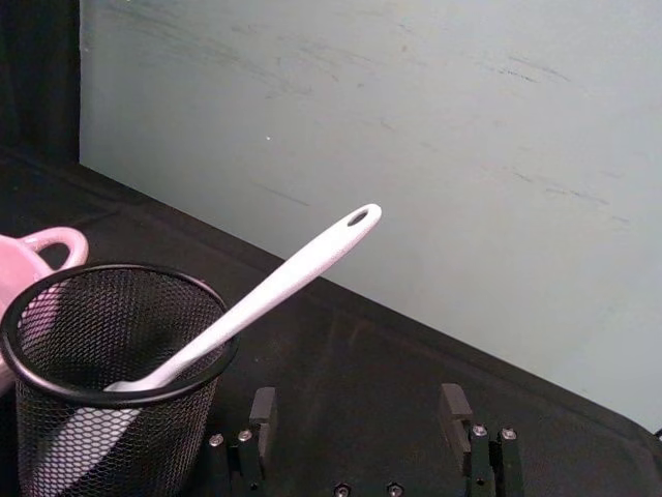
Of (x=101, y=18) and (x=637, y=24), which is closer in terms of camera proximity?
(x=637, y=24)

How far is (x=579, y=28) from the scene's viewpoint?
0.55 meters

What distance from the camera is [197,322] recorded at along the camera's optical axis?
8.75 inches

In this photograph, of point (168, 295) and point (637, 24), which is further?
point (637, 24)

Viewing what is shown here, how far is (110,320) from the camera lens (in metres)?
0.22

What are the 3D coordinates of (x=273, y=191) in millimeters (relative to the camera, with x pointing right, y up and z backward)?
(-107, 110, -773)

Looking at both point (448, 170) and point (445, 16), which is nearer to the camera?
point (445, 16)

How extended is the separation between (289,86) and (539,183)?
0.44 metres

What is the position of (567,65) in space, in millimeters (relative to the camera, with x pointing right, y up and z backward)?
(334, 258, -568)

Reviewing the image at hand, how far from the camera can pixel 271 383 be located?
314mm

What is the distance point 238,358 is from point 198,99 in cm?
58.7

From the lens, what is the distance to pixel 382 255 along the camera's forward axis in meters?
0.75

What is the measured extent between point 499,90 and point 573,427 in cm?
46.5

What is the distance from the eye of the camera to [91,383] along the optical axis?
0.730 feet

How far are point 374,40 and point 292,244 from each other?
38.8 centimetres

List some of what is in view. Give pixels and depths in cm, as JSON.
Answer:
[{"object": "cup", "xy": [109, 373], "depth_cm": 22.7}, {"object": "spoon", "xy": [278, 286], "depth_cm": 18.1}]

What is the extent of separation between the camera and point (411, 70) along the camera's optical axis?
62.9cm

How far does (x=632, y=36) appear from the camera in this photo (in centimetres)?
53.7
